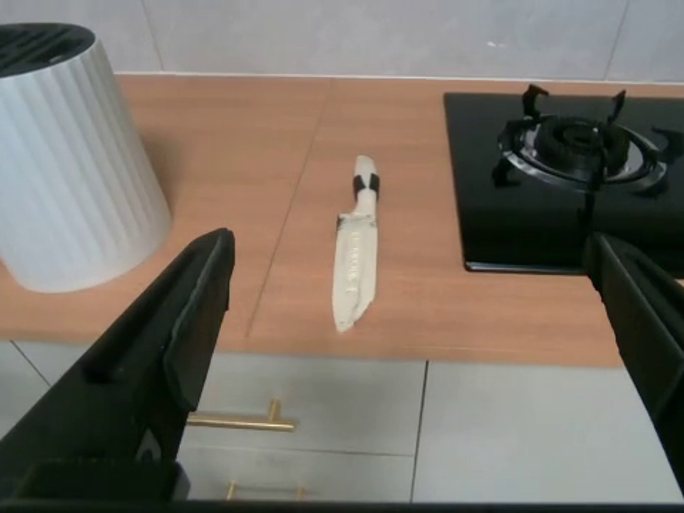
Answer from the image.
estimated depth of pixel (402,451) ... 23.4 inches
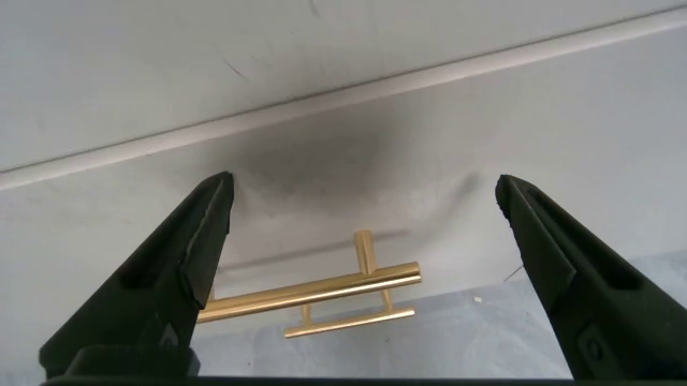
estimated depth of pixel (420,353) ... 22.3 inches
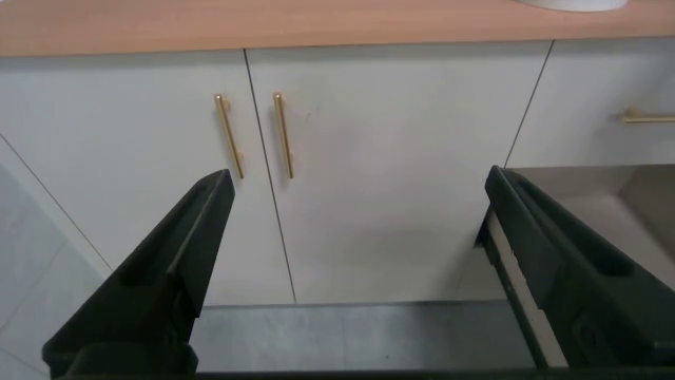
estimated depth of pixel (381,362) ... 34.6 inches
